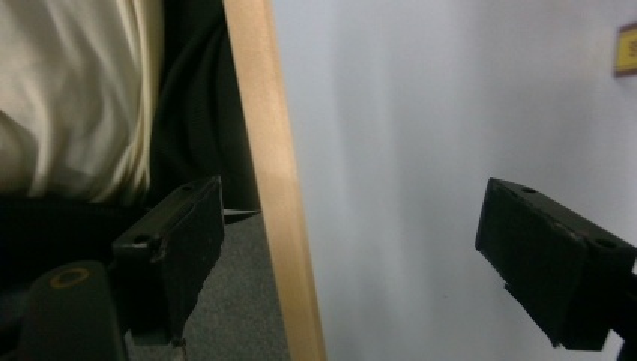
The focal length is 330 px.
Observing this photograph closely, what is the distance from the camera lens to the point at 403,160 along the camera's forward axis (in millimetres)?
186

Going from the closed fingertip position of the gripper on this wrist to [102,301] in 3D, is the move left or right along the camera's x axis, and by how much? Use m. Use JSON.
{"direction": "left", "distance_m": 0.044}

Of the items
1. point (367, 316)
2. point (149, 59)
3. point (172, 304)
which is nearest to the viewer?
point (172, 304)

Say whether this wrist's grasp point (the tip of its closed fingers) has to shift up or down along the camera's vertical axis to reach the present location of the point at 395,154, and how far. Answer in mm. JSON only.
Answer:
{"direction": "up", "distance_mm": 21}

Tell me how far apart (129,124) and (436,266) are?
0.242 m

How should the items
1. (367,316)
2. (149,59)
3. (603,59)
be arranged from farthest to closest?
(149,59)
(367,316)
(603,59)

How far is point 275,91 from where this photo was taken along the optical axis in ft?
0.674

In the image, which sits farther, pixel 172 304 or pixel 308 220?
pixel 308 220

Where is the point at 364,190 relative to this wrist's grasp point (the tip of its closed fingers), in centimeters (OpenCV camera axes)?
(1.9, -0.1, 8.1)

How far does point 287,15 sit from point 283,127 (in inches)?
2.54

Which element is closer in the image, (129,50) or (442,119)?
(442,119)

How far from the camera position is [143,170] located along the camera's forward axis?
28.1 centimetres

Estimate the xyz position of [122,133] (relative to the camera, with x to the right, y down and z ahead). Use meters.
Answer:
(-0.150, -0.036, 0.249)

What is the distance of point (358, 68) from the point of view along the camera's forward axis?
0.181 meters

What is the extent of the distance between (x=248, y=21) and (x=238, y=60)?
0.024m

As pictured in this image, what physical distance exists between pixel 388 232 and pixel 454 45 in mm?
109

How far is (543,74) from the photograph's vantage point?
164 mm

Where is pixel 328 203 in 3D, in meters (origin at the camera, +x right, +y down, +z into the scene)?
(0.006, 0.014, 0.199)

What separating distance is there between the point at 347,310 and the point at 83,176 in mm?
224

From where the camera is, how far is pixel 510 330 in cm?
19.3

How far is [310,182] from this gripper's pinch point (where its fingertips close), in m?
0.088

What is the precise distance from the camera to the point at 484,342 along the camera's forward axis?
0.198 meters

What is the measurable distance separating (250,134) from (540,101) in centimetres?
16.7

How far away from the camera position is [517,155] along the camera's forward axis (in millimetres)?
174

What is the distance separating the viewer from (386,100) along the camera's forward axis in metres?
0.181

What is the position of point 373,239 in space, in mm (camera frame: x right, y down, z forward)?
(34, 36, 199)

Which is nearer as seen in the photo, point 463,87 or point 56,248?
point 463,87
